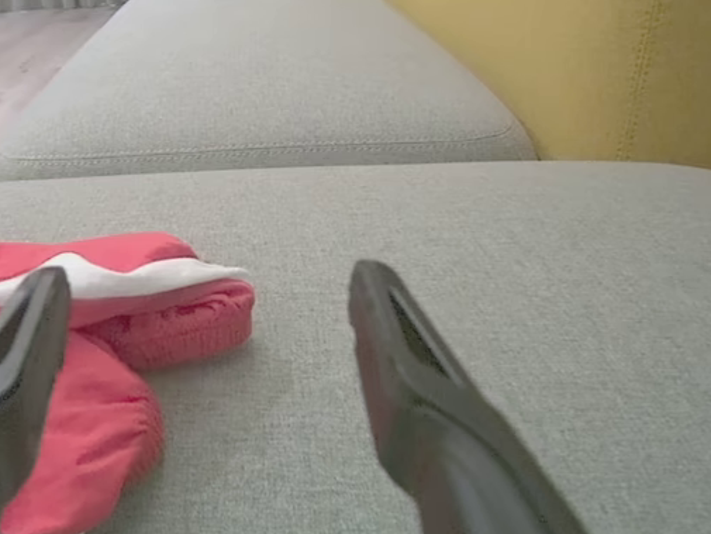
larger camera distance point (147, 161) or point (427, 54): Point (427, 54).
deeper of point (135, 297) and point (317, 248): Point (317, 248).
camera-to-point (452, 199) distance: 0.441 m.
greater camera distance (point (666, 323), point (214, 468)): Point (666, 323).
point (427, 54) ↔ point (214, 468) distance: 0.725 m.
